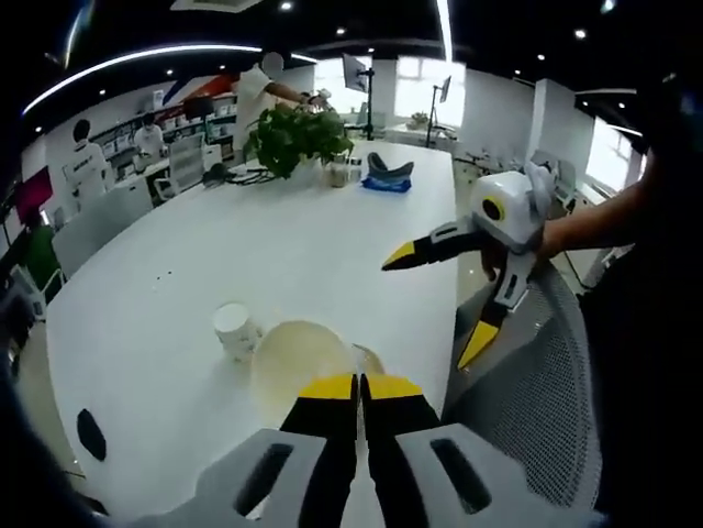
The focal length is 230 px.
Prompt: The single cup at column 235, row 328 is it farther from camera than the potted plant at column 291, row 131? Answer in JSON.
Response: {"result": false}

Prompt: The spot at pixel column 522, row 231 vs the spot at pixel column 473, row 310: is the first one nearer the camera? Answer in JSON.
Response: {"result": true}

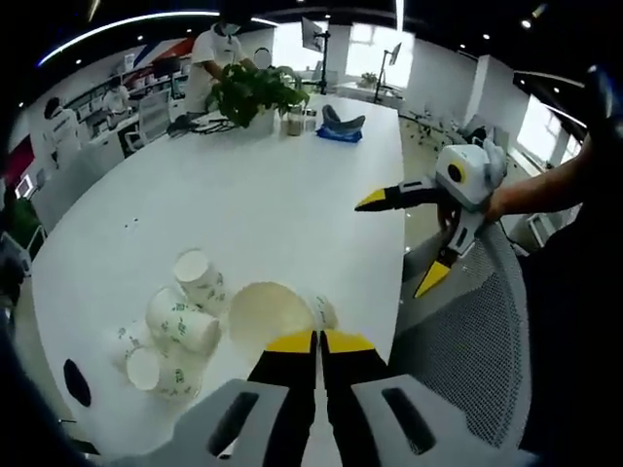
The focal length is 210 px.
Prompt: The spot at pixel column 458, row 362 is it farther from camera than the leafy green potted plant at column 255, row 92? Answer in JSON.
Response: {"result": false}

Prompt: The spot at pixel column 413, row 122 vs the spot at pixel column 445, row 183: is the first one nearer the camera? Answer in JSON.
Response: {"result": false}

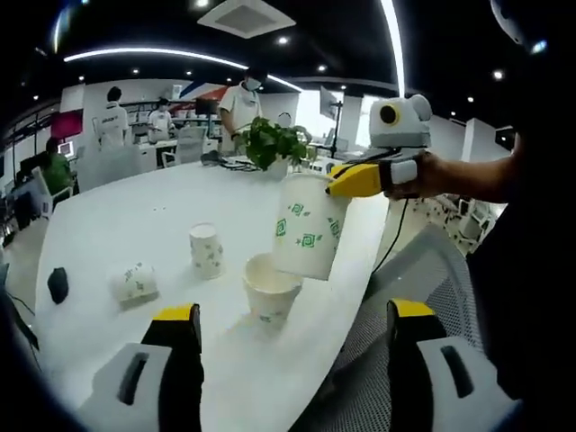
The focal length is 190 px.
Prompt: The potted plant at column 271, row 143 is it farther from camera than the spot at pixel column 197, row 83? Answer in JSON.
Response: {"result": false}

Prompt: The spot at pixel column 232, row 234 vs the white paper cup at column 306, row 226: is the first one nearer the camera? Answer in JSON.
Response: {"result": false}

